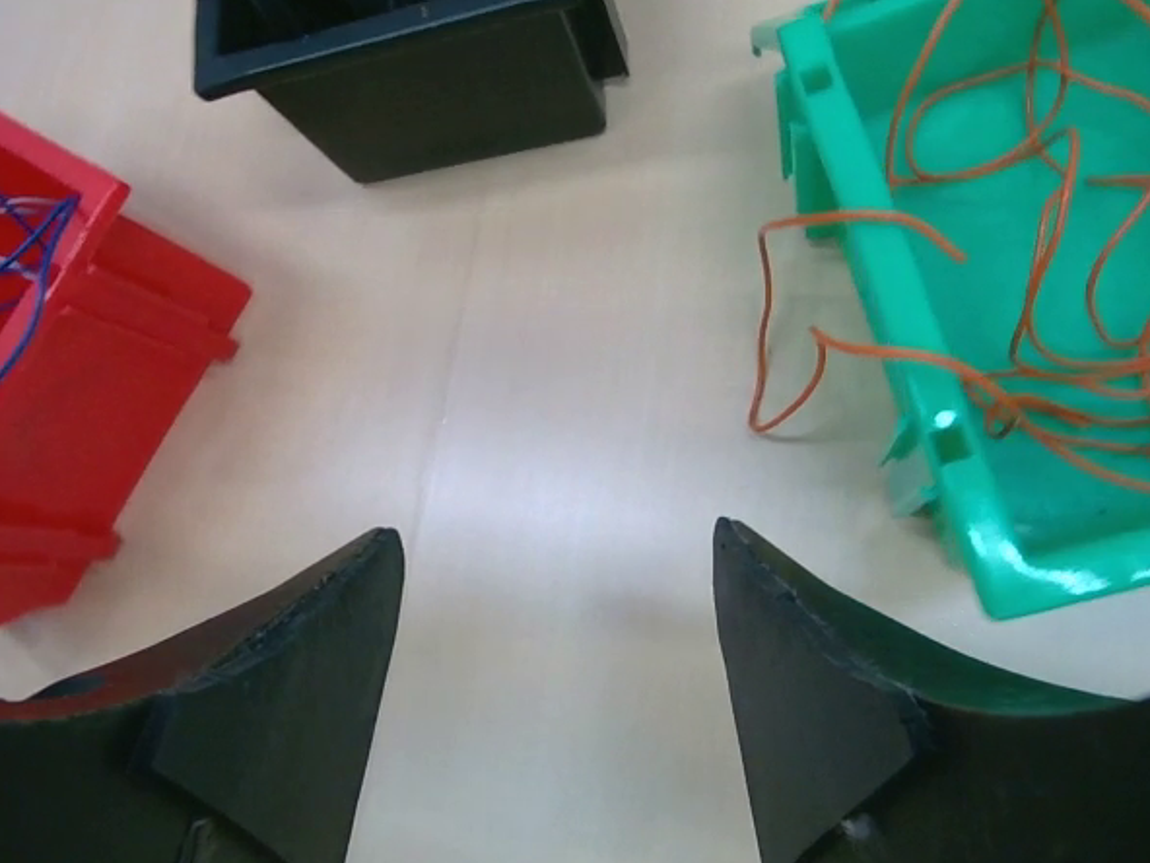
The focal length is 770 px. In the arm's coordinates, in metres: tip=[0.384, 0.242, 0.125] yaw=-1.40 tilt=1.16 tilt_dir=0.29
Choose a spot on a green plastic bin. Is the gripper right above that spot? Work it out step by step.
Green plastic bin: at (1048, 517)
Where the gripper would land: (652, 584)
Error right in the picture ≈ 0.114 m
Error up in the picture ≈ 0.013 m
Picture right, in the arm's axes = (cos(yaw), sin(yaw)) = (cos(-1.40), sin(-1.40)) = (0.170, -0.985)
Picture up, in the arm's axes = (-sin(yaw), cos(yaw)) = (0.985, 0.170)
Move = error right * picture right + error up * picture up = 0.114 * (0.170, -0.985) + 0.013 * (0.985, 0.170) = (0.032, -0.110) m
New position = tip + move = (0.384, 0.242) + (0.032, -0.110) = (0.416, 0.132) m
Distance to move = sqrt(0.032^2 + (-0.110)^2) = 0.115 m
Lined up (within 0.02 m)? 0.115 >= 0.02, so no
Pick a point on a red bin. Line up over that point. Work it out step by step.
Red bin: at (59, 448)
Where the gripper would land: (652, 584)
Error right in the picture ≈ -0.196 m
Error up in the picture ≈ 0.049 m
Picture right, in the arm's axes = (cos(yaw), sin(yaw)) = (cos(-1.40), sin(-1.40)) = (0.170, -0.985)
Picture up, in the arm's axes = (-sin(yaw), cos(yaw)) = (0.985, 0.170)
Move = error right * picture right + error up * picture up = -0.196 * (0.170, -0.985) + 0.049 * (0.985, 0.170) = (0.015, 0.201) m
New position = tip + move = (0.384, 0.242) + (0.015, 0.201) = (0.399, 0.443) m
Distance to move = sqrt(0.015^2 + 0.201^2) = 0.202 m
Lined up before moving (within 0.02 m)? 0.202 >= 0.02, so no
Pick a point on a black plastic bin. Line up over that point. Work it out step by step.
Black plastic bin: at (408, 70)
Where the gripper would land: (652, 584)
Error right in the picture ≈ -0.056 m
Error up in the picture ≈ 0.149 m
Picture right, in the arm's axes = (cos(yaw), sin(yaw)) = (cos(-1.40), sin(-1.40)) = (0.170, -0.985)
Picture up, in the arm's axes = (-sin(yaw), cos(yaw)) = (0.985, 0.170)
Move = error right * picture right + error up * picture up = -0.056 * (0.170, -0.985) + 0.149 * (0.985, 0.170) = (0.137, 0.080) m
New position = tip + move = (0.384, 0.242) + (0.137, 0.080) = (0.521, 0.322) m
Distance to move = sqrt(0.137^2 + 0.080^2) = 0.159 m
Lined up before moving (within 0.02 m)? 0.159 >= 0.02, so no
